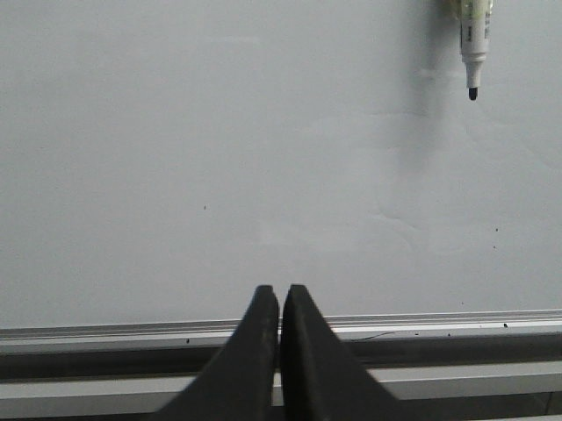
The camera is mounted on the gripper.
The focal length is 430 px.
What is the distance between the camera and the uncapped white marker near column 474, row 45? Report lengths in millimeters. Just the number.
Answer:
242
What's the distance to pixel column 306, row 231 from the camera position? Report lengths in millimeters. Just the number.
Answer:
289
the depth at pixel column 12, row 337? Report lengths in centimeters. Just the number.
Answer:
29.7
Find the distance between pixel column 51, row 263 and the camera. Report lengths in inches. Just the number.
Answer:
11.1
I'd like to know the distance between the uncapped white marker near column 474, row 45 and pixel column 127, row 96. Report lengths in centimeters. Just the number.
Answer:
19.9
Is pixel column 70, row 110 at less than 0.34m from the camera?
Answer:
Yes.
